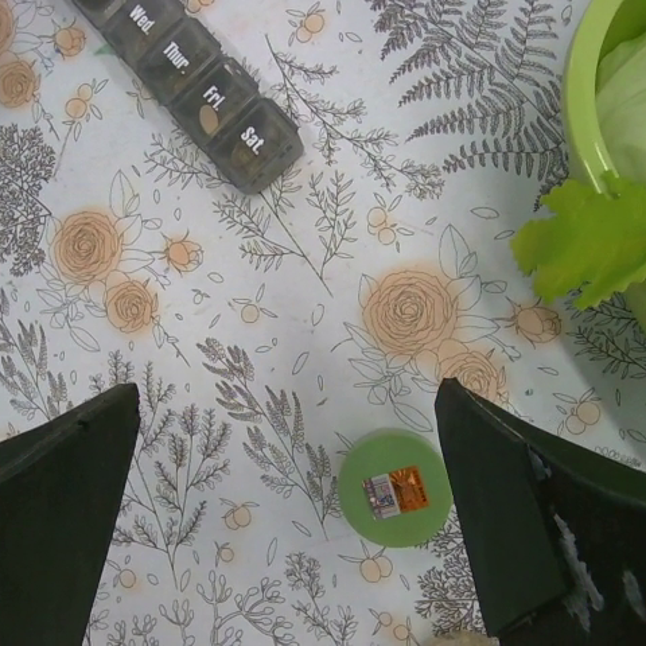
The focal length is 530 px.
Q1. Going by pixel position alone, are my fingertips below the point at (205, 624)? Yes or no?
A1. No.

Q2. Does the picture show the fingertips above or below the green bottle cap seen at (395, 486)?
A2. The fingertips appear above the green bottle cap seen at (395, 486) in the picture.

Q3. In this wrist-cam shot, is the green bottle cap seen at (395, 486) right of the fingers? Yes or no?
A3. Yes.

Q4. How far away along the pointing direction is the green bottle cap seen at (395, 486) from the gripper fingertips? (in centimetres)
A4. That'd be 1.3 centimetres.

